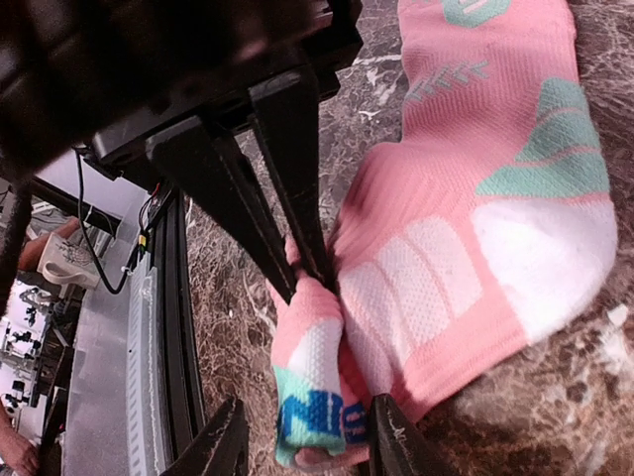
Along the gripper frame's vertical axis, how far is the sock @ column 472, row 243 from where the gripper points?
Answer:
up: 46 mm
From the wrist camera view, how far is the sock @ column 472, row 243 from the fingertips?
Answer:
69 mm
